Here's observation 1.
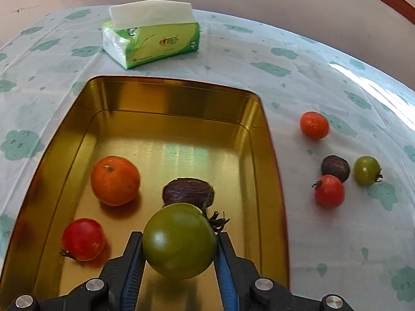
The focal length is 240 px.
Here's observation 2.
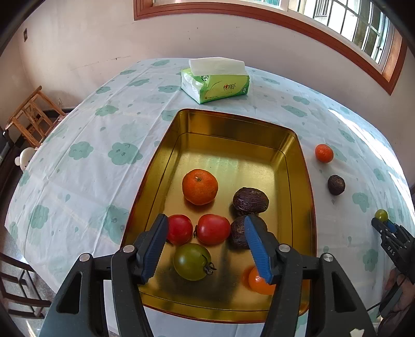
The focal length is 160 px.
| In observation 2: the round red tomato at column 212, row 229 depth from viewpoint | 14.8 centimeters |
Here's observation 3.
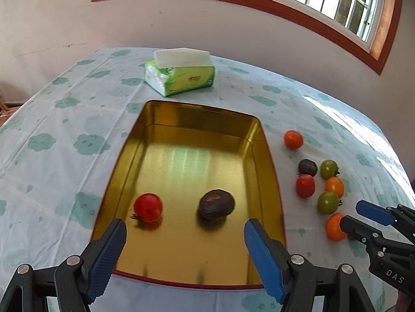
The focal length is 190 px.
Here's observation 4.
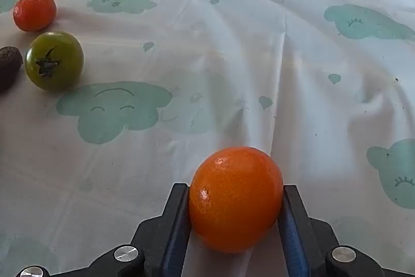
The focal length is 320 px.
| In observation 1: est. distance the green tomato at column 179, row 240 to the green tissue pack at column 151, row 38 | 30.0 centimeters |
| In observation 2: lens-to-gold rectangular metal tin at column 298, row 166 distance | 18.6 centimeters |
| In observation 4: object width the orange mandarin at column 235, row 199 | 3.2 centimeters |
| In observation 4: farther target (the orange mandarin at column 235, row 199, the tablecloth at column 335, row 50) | The tablecloth |
